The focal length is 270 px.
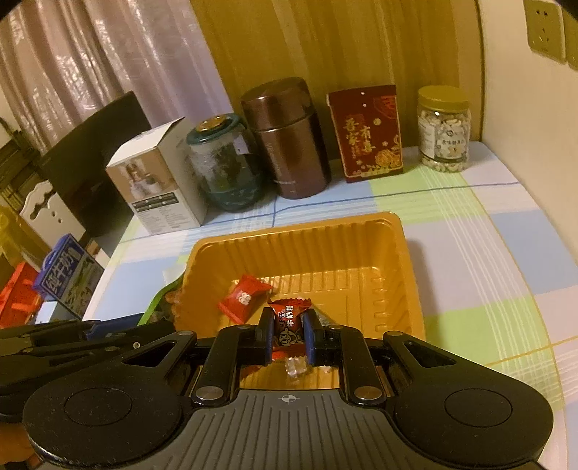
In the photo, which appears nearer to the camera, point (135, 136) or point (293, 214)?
point (293, 214)

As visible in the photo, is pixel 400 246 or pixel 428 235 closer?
pixel 400 246

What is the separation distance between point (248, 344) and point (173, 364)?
2.9 centimetres

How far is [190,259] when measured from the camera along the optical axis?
34.6 cm

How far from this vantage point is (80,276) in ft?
2.367

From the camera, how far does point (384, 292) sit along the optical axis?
0.301 m

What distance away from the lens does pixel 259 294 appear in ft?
1.115

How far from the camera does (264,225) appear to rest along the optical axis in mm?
452

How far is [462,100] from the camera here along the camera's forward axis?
12.52 inches

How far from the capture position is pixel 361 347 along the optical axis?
7.9 centimetres

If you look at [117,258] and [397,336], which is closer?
[397,336]

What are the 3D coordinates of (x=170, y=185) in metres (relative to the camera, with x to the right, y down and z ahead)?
(-0.205, -0.111, 0.422)

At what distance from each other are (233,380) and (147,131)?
52.4 centimetres

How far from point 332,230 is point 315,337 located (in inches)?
8.98

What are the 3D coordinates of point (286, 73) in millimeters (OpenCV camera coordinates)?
(-7, -306, 398)

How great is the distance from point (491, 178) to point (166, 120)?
1.489 metres

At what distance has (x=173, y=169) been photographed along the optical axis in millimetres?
411

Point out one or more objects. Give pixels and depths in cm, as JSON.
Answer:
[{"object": "red candy packet", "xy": [244, 297], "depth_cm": 32.8}, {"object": "red wrapped candy", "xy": [289, 316], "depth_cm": 13.5}, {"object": "orange plastic tray", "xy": [300, 231], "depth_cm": 32.3}]
